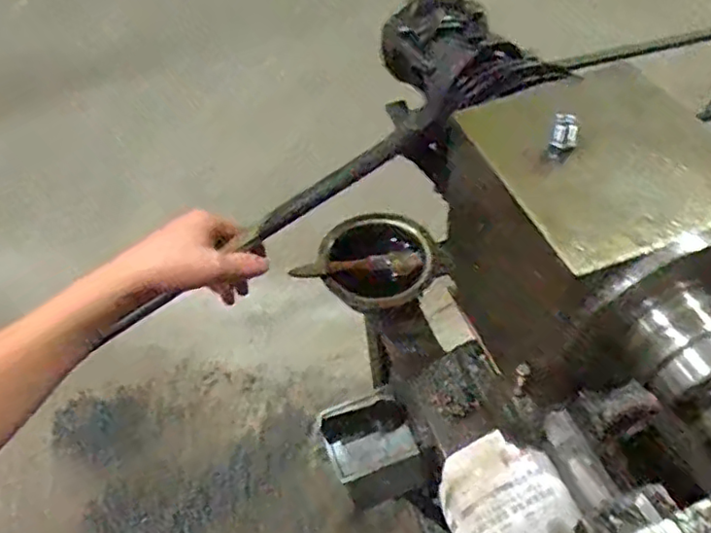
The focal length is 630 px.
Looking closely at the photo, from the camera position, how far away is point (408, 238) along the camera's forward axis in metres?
0.721

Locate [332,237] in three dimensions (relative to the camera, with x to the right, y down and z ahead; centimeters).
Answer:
(-2.7, -3.3, 72.9)

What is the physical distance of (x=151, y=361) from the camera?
1496 millimetres

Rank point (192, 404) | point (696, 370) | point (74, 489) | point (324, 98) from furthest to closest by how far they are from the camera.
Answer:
point (192, 404) → point (74, 489) → point (324, 98) → point (696, 370)

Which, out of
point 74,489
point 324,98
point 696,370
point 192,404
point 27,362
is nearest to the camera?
point 696,370

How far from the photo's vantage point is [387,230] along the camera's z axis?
723 millimetres

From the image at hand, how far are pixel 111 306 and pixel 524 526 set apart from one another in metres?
0.396

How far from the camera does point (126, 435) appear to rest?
4.686 ft

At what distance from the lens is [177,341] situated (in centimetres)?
149.7

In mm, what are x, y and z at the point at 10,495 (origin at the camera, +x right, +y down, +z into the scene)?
(-733, 485, 1328)

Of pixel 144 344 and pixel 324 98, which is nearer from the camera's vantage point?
pixel 324 98

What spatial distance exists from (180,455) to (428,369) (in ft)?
3.034

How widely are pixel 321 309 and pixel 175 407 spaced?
48.0 centimetres

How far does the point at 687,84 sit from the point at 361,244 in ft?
1.233

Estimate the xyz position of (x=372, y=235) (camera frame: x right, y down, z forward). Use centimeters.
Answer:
(2.0, -3.5, 72.4)

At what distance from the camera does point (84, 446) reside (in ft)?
4.595

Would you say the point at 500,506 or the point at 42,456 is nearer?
the point at 500,506

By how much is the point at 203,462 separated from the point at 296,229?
575 millimetres

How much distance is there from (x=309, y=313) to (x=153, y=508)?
631 millimetres

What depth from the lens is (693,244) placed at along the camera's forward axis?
0.378 metres

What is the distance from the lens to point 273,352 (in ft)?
5.657

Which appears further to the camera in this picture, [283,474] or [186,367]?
[186,367]

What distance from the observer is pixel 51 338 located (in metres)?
0.456
